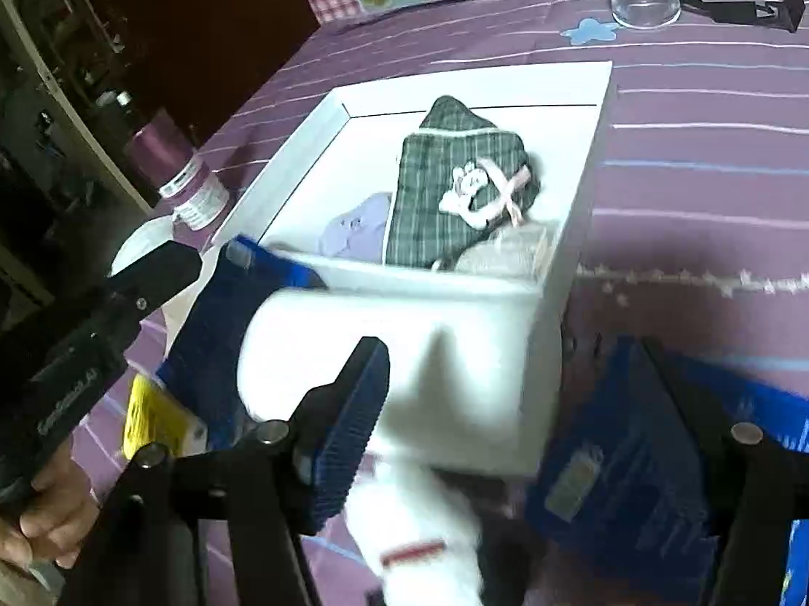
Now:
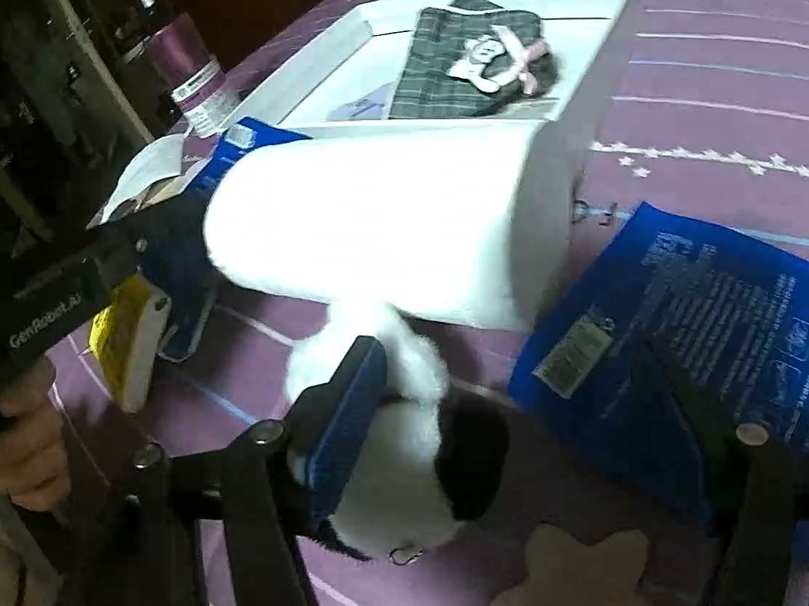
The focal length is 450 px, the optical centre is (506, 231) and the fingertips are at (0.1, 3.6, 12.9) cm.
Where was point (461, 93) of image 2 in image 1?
[452, 228]
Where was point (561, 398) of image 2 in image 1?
[565, 521]
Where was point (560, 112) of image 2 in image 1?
[546, 275]
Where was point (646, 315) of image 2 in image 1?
[627, 446]
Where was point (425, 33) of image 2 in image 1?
[411, 163]
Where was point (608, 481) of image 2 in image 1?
[605, 573]
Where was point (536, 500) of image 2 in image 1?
[551, 588]
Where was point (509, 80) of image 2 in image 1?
[496, 213]
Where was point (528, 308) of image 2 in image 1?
[534, 458]
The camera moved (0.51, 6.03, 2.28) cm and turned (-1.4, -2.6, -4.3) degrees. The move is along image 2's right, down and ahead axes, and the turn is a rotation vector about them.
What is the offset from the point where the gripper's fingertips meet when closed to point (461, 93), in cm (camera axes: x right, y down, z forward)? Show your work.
In image 1: (452, 228)
Lens distortion: small
With the camera's turn undone = (452, 228) rotated by (1.4, 2.6, 4.3) degrees = (473, 214)
Shift in y = 214 - 93 = 121 px
Pixels from centre = 214 - 231 = -17 px
Depth = (focal length · move down - pixels from centre · move ahead) / shift = (450 · 6.03 - (-17) · 2.28) / 121 = (2713.5 - (-38.76)) / 121 = 2752.26 / 121 = 22.7 cm
Right of the camera ≈ -2.4 cm
Down from the camera ≈ -7.2 cm
Offset = (right, down, depth) - fingertips = (-2.4, -7.2, 22.7) - (0.1, 3.6, 12.9) = (-2.5, -10.8, 9.8) cm
Between the fingers? no
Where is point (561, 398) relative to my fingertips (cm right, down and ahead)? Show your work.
In image 1: (565, 521)
Lens distortion: too large to triangulate
Estimated depth ≈ 13.0 cm
Right of the camera ≈ 1.7 cm
Down from the camera ≈ 5.1 cm
Offset = (right, down, depth) - fingertips = (1.7, 5.1, 13.0) - (0.1, 3.6, 12.9) = (1.6, 1.5, 0.1) cm
Between the fingers? maybe
